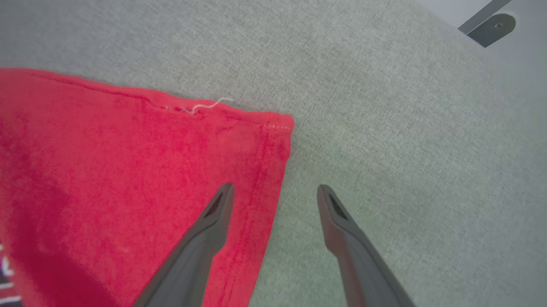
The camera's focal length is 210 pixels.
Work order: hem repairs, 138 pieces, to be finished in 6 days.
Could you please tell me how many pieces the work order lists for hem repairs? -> 138 pieces
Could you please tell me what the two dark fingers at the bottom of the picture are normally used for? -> They are normally used for gripping and picking up objects.
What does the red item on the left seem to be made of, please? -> It seems to be made of soft woven or knitted fabric.
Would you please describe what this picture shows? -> A red cloth with a loose pale thread along its edge lies on a plain grey surface, with two dark gripper fingers in the foreground.
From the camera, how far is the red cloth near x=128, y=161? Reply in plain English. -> About 13.4 centimeters from the camera.
